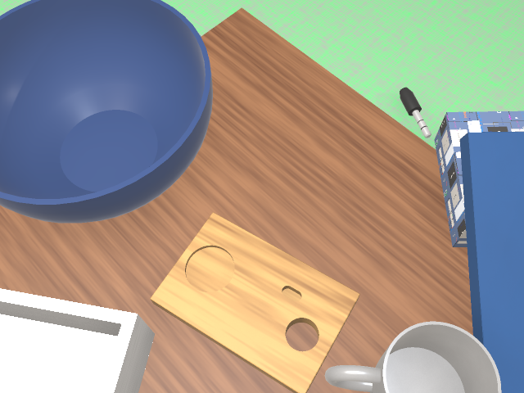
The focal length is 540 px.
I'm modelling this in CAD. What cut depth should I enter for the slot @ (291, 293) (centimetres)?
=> 0.8
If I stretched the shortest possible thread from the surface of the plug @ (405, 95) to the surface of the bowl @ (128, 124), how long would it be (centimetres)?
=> 18.6
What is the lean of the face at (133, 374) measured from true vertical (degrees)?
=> 0
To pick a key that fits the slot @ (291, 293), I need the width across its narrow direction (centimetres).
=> 0.9
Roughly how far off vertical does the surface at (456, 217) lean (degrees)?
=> 0
